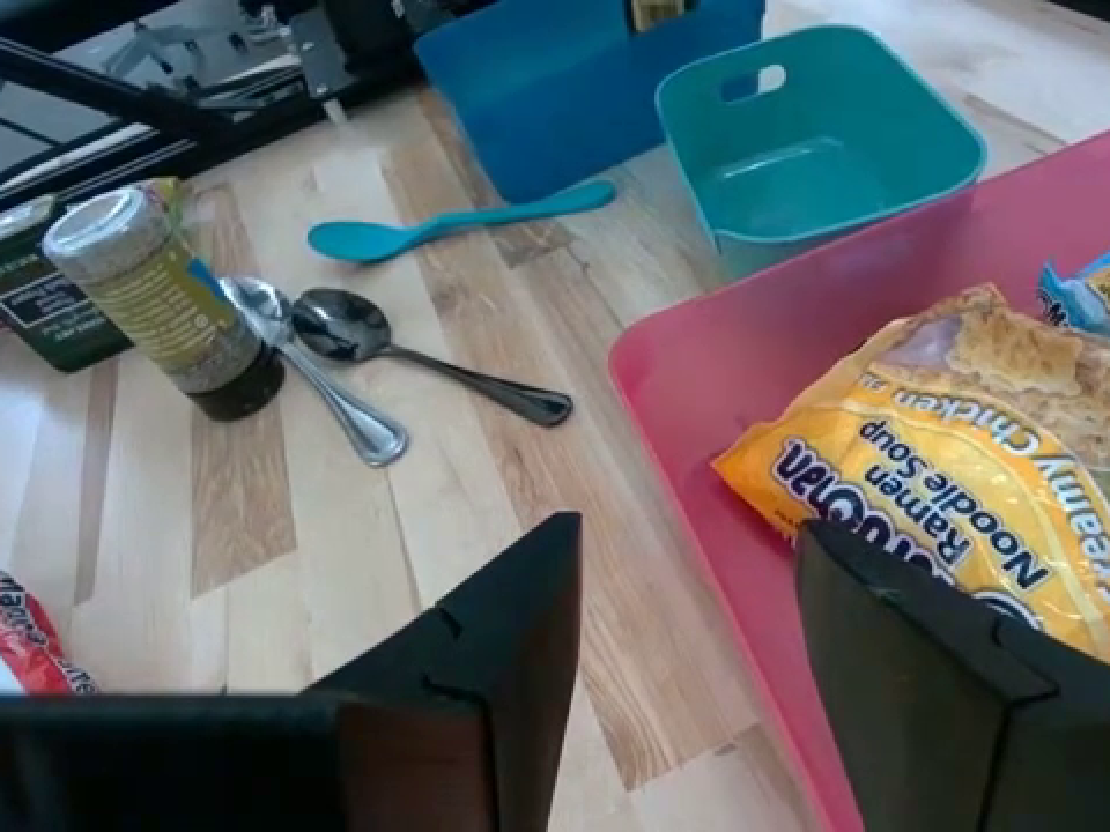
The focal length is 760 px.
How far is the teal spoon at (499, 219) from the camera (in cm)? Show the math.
Actual size ~ 17.1 cm
Edge pixels: (314, 248), (609, 202)
Size in pixels = sqrt((609 - 314)**2 + (248 - 202)**2) = 299 px
Distance = focal length * actual size / size in pixels = 760 * 17.1 / 299 = 43.5 cm
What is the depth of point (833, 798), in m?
0.203
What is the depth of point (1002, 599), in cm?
18.5
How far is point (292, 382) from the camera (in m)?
0.379
